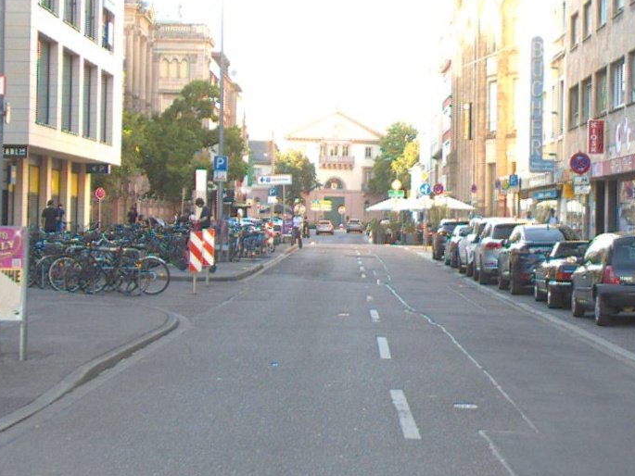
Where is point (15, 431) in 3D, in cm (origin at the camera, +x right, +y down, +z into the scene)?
(-226, 138, 1131)

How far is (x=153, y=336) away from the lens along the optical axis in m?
19.8

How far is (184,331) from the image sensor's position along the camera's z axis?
21.8 metres

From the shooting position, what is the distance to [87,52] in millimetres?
67973

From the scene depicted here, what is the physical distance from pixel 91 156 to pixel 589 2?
2411 centimetres

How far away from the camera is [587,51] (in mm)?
59544

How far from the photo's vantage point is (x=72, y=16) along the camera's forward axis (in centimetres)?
6649

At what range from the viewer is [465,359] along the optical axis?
18.2m

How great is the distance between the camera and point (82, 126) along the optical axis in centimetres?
6698

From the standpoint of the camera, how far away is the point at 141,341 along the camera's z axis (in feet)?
62.1

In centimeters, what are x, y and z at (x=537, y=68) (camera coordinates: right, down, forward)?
(1007, -746, 6831)

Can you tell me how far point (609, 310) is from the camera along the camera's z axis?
23325 mm

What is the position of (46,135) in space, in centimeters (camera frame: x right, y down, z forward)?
(-1074, -390, 5944)
